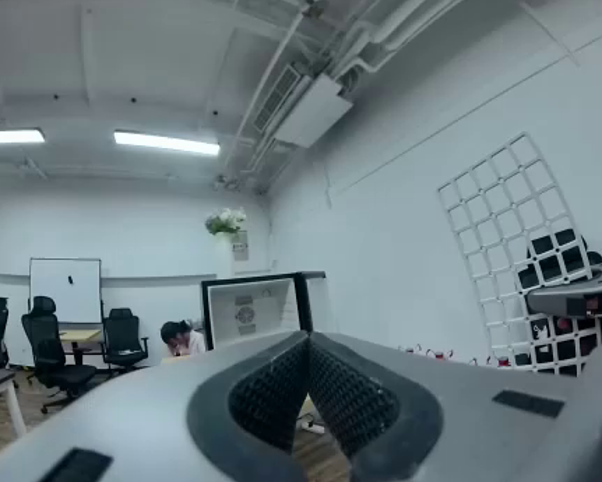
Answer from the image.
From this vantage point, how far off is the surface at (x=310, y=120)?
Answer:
2.144 m
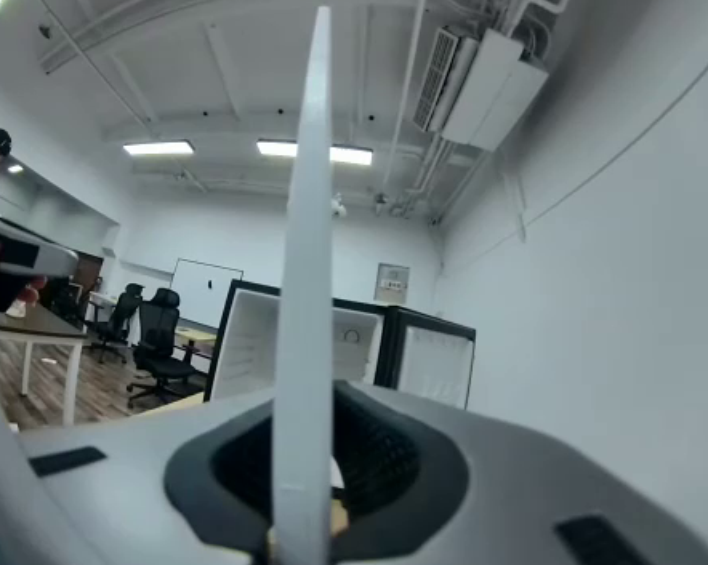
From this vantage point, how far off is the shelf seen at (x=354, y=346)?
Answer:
0.745 m
